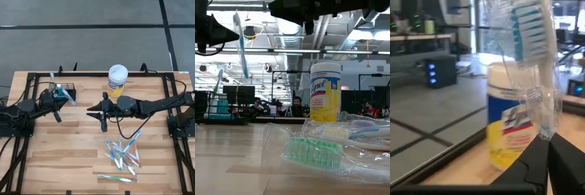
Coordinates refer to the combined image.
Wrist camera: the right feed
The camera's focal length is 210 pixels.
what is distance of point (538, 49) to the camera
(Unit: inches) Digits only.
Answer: 3.1
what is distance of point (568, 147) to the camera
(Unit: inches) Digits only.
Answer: 3.2
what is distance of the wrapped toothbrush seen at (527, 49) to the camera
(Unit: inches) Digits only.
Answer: 3.1
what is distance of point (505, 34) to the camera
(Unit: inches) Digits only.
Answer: 3.0
